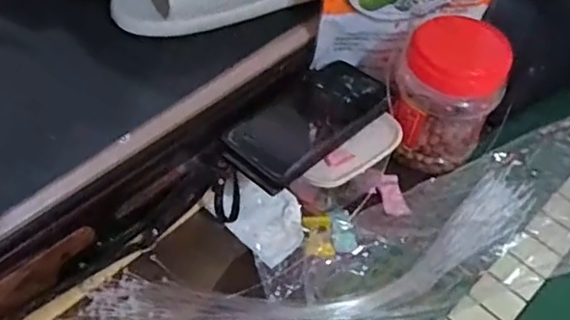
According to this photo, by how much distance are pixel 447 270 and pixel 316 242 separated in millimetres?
113

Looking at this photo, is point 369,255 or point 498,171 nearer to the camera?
point 369,255

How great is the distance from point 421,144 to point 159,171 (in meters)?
0.256

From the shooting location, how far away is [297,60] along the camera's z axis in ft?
1.898

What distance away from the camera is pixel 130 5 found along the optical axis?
1.831 feet

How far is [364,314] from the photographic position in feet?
1.604

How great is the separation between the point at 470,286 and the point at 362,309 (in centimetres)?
9.7

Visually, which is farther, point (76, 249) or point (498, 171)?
point (498, 171)

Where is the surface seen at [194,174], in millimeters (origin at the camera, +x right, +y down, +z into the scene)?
(-86, 13, 536)

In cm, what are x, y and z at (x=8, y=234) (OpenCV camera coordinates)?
(-20.9, 5.6, 42.1)

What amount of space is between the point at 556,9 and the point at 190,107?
0.440 meters

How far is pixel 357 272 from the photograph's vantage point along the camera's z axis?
521 millimetres

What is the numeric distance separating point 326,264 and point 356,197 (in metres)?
0.078

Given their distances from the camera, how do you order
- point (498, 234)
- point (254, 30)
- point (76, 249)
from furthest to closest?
point (254, 30), point (498, 234), point (76, 249)

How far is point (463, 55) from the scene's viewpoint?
1.730ft

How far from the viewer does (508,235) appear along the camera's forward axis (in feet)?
1.847

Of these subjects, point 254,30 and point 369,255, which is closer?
point 369,255

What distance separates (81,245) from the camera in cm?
49.8

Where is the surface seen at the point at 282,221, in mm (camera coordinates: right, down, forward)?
(-5, 56, 549)

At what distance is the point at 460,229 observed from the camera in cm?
55.6

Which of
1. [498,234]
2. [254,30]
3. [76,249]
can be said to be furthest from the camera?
[254,30]

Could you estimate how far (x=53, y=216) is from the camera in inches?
17.47

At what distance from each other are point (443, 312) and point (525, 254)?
9.8 centimetres
